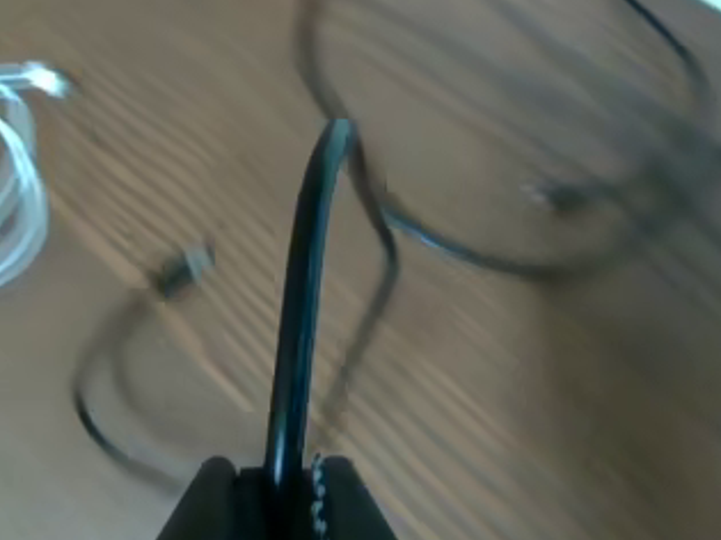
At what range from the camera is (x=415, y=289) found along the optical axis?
389 millimetres

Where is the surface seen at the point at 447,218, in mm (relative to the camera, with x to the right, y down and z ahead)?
(45, -28, 404)

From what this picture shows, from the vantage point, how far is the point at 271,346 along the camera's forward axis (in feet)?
1.233

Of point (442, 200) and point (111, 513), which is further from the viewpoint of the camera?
point (442, 200)

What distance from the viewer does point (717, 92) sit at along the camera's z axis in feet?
1.421

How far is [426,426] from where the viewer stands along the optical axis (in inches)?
14.31

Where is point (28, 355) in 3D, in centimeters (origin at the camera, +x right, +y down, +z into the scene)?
(-17.2, 4.5, 37.2)

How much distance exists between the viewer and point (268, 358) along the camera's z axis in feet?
1.226

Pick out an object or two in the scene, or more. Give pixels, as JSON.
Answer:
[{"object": "black cable", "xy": [305, 294]}]

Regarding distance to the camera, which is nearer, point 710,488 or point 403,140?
point 710,488

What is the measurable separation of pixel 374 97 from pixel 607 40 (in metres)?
0.142

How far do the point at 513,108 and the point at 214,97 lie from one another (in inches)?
6.83

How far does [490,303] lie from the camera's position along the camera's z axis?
0.387 metres

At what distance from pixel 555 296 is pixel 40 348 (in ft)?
0.871

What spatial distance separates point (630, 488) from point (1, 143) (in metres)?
0.381

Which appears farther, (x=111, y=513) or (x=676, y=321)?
(x=676, y=321)

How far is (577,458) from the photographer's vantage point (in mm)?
359

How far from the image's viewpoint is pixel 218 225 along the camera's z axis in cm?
40.1
